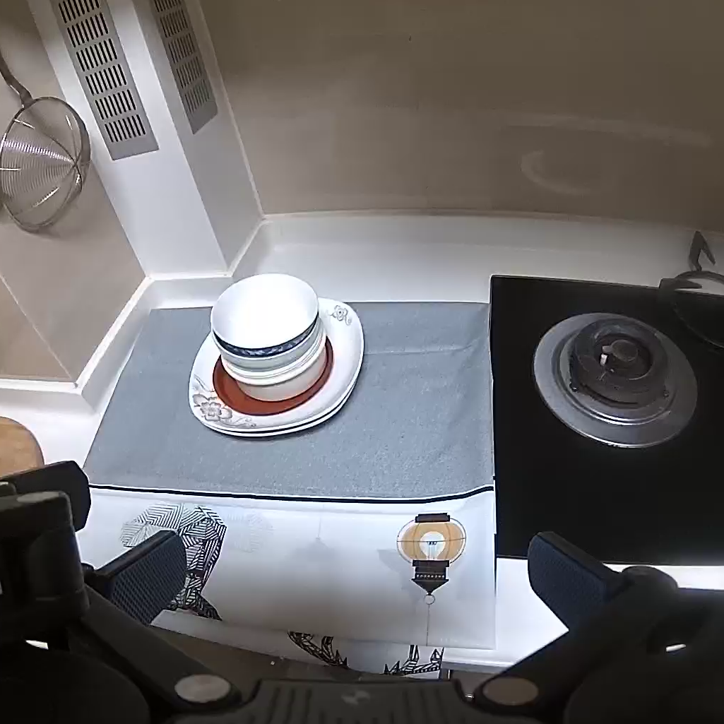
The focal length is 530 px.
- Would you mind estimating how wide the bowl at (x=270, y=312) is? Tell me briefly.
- Around 0.118 m across.
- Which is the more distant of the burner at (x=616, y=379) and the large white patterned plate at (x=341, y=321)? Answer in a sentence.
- My answer is the large white patterned plate.
